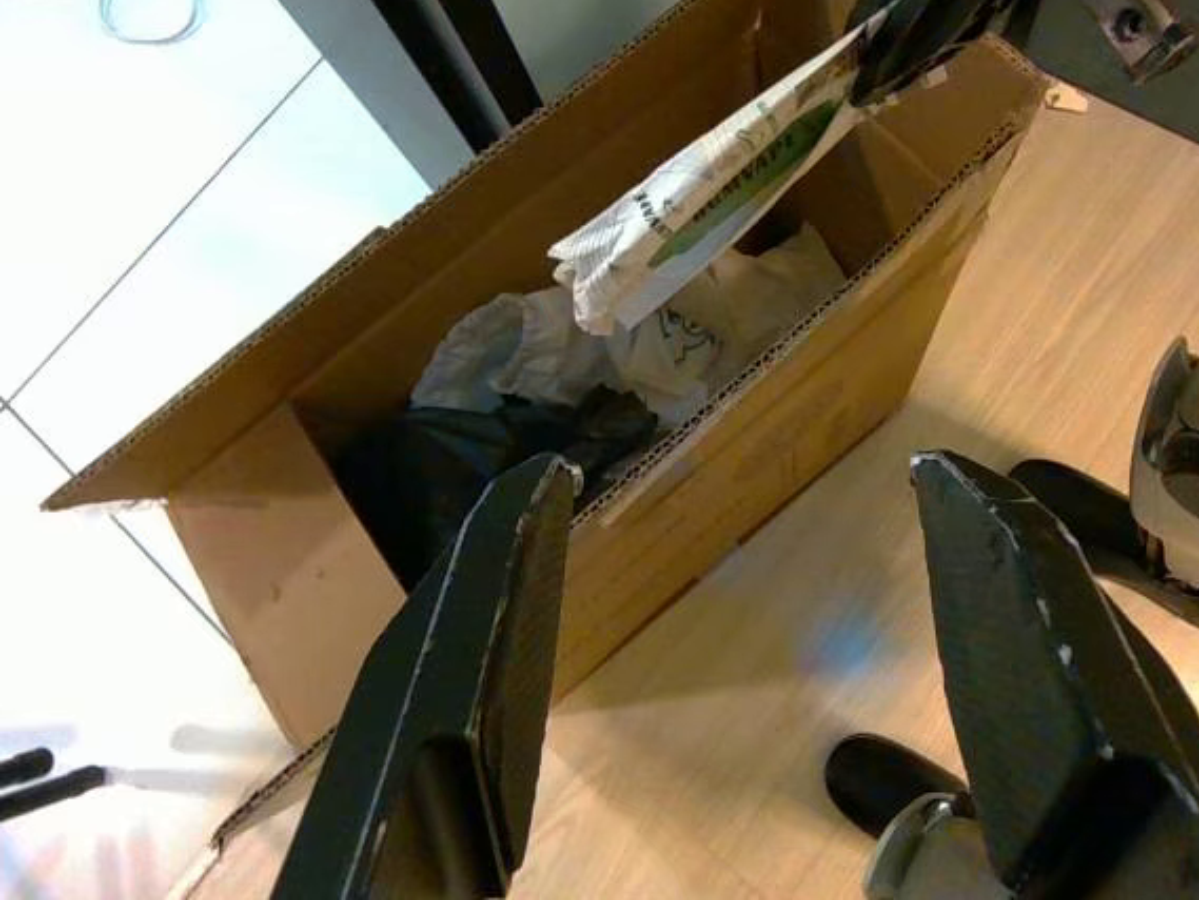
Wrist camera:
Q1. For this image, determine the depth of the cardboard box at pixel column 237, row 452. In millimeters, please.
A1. 436

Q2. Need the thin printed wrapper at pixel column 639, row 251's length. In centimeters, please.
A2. 10.4

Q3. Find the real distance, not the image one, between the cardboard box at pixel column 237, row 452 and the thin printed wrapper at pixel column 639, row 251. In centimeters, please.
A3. 28.7

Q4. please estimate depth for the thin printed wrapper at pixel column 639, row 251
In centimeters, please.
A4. 26.1

